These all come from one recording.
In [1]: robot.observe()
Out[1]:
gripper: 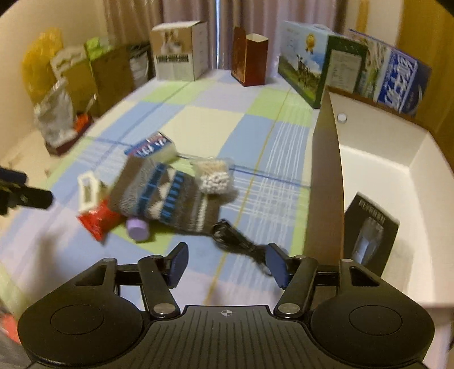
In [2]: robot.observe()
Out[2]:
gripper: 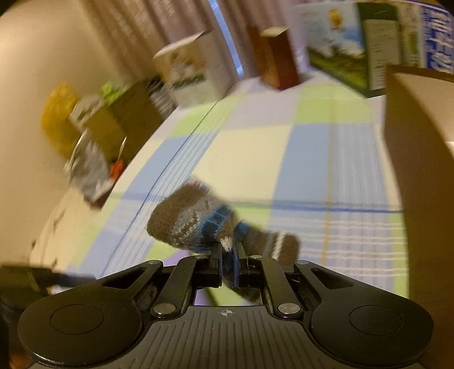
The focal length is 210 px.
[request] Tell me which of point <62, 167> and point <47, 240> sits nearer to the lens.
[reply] Point <47, 240>.
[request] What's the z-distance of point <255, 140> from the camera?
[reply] Approximately 13.6 inches.
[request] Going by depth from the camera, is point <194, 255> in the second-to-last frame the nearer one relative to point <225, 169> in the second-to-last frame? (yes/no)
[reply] Yes.
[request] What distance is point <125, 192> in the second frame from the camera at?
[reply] Approximately 15.4 inches.
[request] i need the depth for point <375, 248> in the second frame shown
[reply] Approximately 6.6 inches.
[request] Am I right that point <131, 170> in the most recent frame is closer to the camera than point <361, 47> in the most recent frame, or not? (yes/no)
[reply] No.
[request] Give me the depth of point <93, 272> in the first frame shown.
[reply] Approximately 2.9 inches.
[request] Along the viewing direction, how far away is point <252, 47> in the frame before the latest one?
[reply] Approximately 17.5 inches.
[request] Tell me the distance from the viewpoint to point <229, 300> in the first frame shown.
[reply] Approximately 8.2 inches.
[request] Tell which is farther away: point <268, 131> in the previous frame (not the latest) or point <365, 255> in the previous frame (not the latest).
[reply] Point <268, 131> in the previous frame (not the latest).
